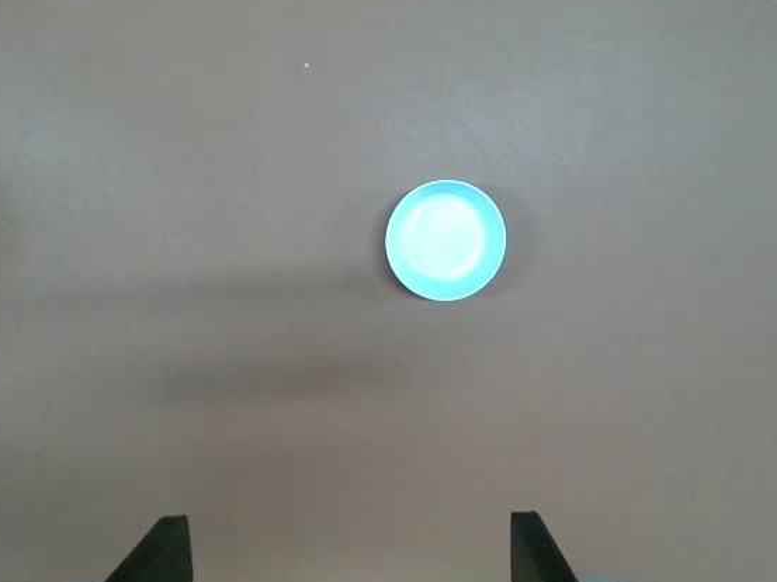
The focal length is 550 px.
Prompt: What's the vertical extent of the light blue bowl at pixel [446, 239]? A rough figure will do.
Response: 2cm

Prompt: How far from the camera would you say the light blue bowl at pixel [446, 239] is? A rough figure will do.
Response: 58cm

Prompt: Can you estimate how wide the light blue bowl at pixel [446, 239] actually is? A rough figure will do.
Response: 12cm

